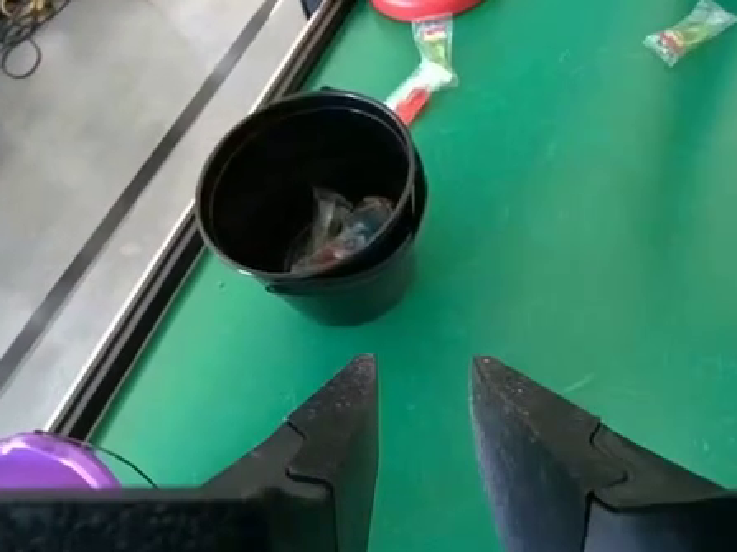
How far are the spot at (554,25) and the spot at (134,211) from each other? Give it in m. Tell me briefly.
Best guess: 1.524 m.
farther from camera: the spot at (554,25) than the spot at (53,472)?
yes
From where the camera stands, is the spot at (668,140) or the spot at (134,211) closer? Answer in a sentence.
It's the spot at (668,140).
